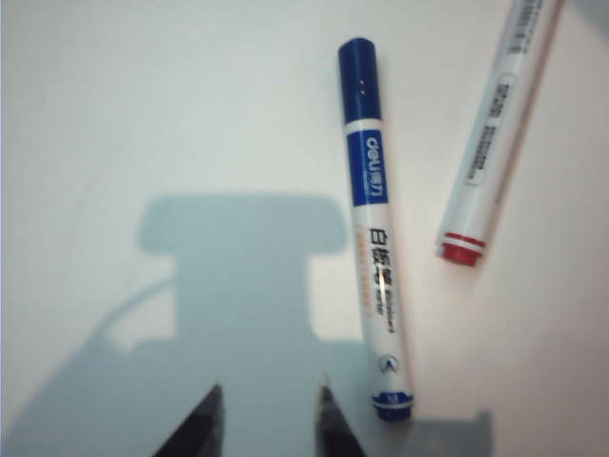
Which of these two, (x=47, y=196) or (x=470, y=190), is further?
(x=47, y=196)

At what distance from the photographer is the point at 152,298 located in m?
0.18

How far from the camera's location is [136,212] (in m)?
0.18

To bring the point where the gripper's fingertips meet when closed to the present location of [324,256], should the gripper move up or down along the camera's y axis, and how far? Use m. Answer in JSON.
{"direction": "up", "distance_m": 0.027}

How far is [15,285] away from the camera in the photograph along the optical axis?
0.18m

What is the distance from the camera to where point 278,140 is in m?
0.18

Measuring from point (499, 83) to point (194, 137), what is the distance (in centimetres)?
12.4

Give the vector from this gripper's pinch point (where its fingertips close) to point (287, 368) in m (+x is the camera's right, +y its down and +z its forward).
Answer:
(-0.001, 0.018, 0.079)

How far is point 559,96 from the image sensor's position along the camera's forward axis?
0.17 meters

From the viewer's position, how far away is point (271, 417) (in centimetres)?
17.3

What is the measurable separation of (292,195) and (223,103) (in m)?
0.05

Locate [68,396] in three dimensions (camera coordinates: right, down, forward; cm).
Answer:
(-10.1, 6.9, 17.9)

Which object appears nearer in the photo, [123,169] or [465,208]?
[465,208]

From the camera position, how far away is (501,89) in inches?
6.52

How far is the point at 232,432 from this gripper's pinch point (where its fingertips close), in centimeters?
9.3

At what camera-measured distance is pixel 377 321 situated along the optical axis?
16.1 centimetres

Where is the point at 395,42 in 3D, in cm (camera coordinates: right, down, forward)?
(3.4, -7.8, 18.1)

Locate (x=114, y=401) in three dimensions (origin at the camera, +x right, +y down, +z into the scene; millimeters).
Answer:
(-81, 70, 178)

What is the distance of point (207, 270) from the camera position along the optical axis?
17.9cm

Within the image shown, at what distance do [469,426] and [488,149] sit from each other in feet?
0.35

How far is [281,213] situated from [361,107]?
2.09 inches

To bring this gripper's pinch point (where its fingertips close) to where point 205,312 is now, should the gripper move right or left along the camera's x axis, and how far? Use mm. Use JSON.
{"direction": "left", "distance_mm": 35}

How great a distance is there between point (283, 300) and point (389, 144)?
78 millimetres

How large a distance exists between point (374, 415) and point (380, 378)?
0.069 feet

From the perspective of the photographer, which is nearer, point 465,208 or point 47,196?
point 465,208
